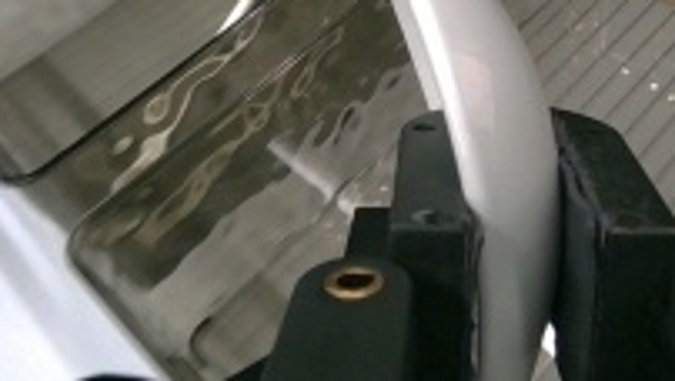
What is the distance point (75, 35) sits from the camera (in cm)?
37.2

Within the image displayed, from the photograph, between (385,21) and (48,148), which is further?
(48,148)

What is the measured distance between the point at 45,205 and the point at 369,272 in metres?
0.187

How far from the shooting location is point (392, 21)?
0.818 feet

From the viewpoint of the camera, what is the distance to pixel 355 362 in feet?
0.198

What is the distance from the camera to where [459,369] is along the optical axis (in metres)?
0.077

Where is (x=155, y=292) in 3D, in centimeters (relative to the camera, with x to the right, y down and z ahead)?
(-5.5, 3.1, 23.8)

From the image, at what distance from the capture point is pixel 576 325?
0.080 meters

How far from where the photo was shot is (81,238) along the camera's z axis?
0.204 metres

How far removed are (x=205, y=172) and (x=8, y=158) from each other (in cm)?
15.0

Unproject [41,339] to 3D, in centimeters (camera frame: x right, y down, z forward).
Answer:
(-10.5, 5.2, 28.4)

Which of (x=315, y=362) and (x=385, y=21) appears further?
(x=385, y=21)

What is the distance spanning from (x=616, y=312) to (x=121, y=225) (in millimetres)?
168

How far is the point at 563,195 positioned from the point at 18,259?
0.268m

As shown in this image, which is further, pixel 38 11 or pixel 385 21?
pixel 38 11

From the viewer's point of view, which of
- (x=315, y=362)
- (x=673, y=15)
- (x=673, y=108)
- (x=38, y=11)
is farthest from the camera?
(x=38, y=11)

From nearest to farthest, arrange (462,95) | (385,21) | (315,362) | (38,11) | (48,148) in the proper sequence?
(315,362) → (462,95) → (385,21) → (48,148) → (38,11)

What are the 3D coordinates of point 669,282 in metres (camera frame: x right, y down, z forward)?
(0.033, 0.009, 0.070)

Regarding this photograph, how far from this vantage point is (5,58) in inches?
14.19

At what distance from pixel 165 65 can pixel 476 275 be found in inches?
11.50

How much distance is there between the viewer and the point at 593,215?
2.95 inches

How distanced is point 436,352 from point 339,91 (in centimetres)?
18.4

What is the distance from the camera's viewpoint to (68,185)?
0.229 metres
